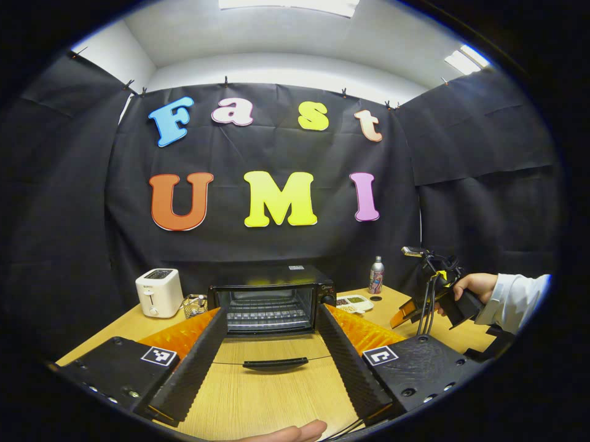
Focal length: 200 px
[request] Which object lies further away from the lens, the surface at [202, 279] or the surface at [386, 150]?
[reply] the surface at [386, 150]
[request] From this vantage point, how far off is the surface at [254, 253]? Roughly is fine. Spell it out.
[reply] eighty-two centimetres
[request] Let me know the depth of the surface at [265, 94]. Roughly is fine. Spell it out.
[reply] ninety centimetres
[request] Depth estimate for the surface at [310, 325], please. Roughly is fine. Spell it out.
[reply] forty-five centimetres
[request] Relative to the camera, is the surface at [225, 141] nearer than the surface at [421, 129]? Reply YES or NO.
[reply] YES
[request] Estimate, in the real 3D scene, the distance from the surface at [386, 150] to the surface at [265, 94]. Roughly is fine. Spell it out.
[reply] eighty-three centimetres
